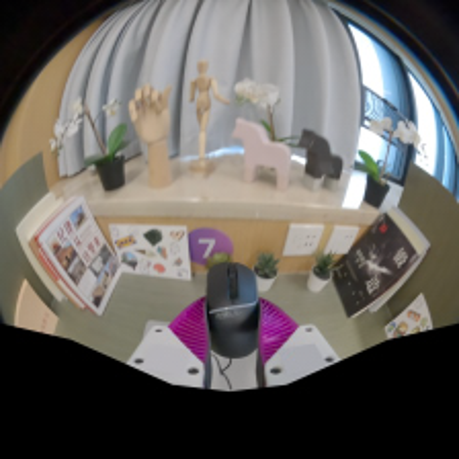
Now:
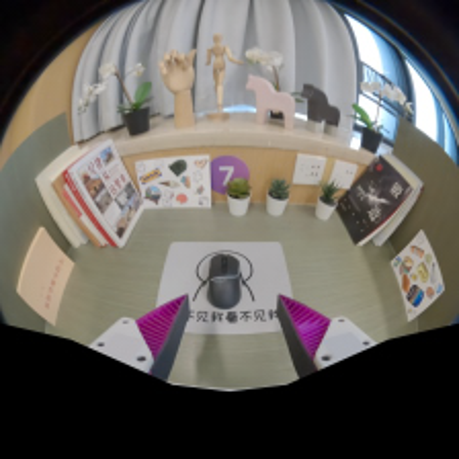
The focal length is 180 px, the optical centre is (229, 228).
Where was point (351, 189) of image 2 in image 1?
[349, 253]
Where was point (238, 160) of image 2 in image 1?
[220, 233]
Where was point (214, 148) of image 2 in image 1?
[191, 219]
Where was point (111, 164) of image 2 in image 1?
[83, 227]
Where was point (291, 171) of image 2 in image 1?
[282, 242]
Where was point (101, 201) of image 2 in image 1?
[74, 272]
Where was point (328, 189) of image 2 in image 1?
[324, 262]
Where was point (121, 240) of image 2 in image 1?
[99, 309]
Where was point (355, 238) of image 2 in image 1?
[349, 310]
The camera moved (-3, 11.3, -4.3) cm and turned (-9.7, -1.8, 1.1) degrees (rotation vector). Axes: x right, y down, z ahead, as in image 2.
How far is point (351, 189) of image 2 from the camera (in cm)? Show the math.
In image 1: (349, 253)
Lens distortion: too large to triangulate
Estimated depth ≈ 44.6 cm
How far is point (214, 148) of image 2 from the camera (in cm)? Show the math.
In image 1: (191, 219)
Lens distortion: too large to triangulate
Estimated depth ≈ 39.9 cm
